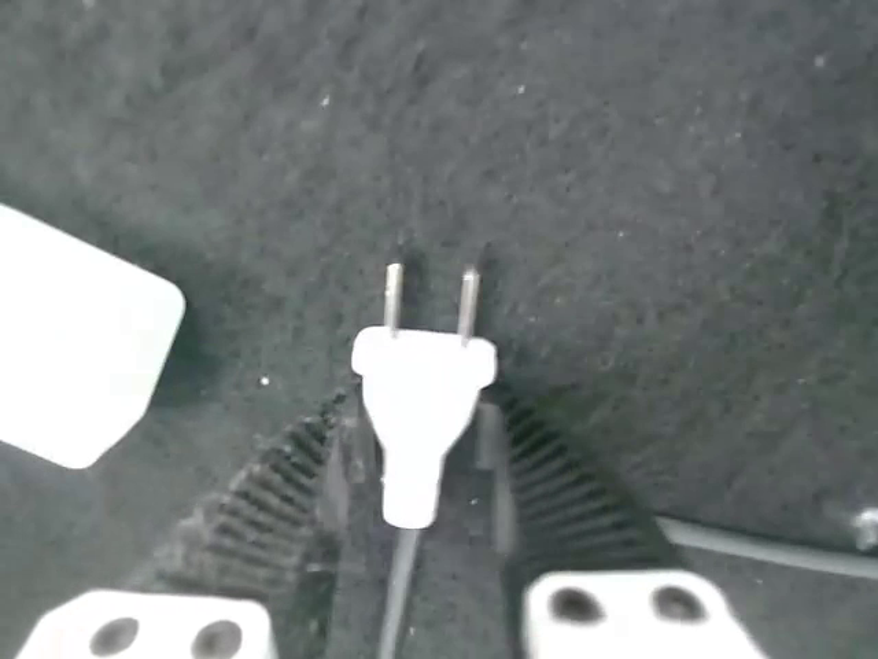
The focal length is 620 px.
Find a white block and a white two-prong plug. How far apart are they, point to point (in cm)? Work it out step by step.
White block: at (89, 323), depth: about 10.1 cm
White two-prong plug: at (425, 378), depth: about 10.9 cm
Gap across the image: about 5.5 cm
Depth gap = 10.9 - 10.1 = 0.8 cm
Total distance = sqrt(gap across the image^2 + depth gap^2) = sqrt(5.5^2 + 0.8^2) = 5.6 cm
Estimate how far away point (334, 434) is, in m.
0.11
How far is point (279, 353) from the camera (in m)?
0.11
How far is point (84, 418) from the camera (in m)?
0.10
